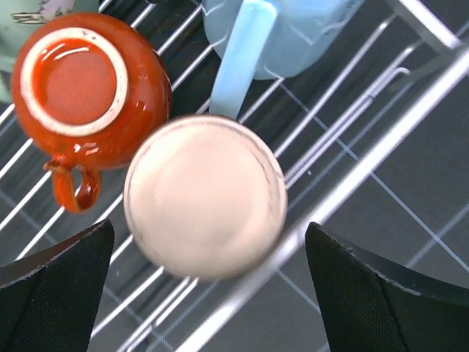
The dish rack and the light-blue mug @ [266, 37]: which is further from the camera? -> the dish rack
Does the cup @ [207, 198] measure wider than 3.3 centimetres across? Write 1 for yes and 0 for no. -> 1
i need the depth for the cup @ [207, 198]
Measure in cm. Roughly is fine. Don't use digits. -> twelve centimetres
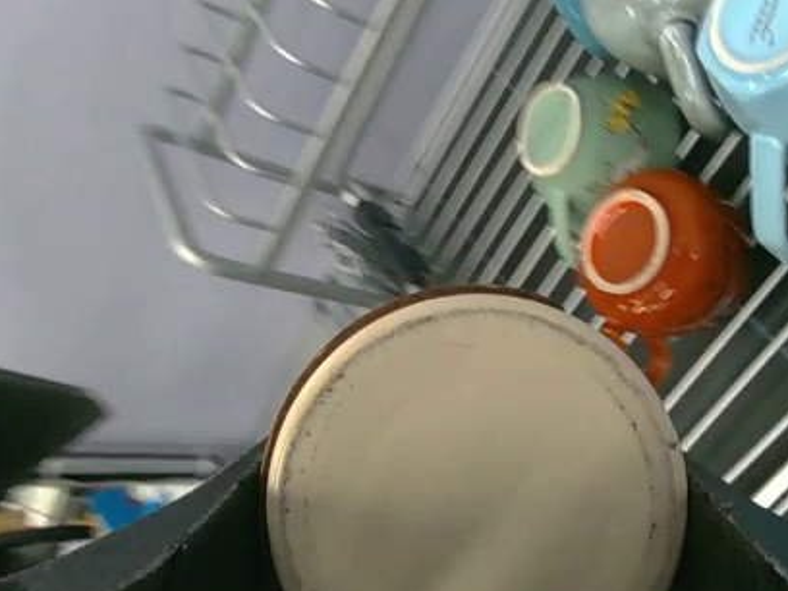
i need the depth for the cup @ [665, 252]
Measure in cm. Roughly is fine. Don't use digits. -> thirty-four centimetres
